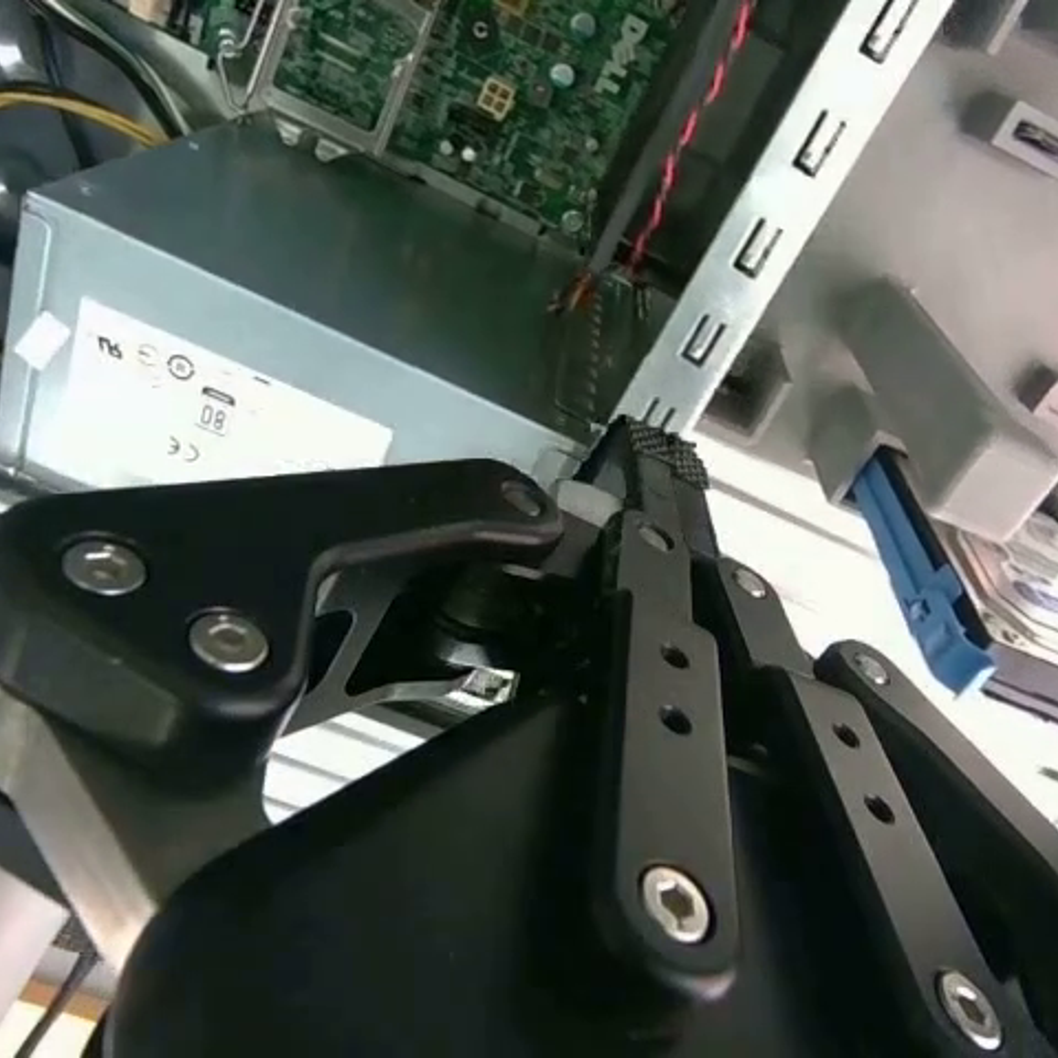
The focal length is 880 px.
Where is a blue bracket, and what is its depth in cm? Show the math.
Pixel: (926, 585)
Opposite edges: (890, 585), (945, 562)
Apparent size = √((945 - 890)² + (585 - 562)²) = 60 px
True size ≈ 1.9 cm
Distance = focal length · true size / apparent size = 880 · 1.9 / 60 = 27.9 cm
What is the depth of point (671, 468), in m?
0.15
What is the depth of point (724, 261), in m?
0.18
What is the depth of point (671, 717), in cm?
8.5
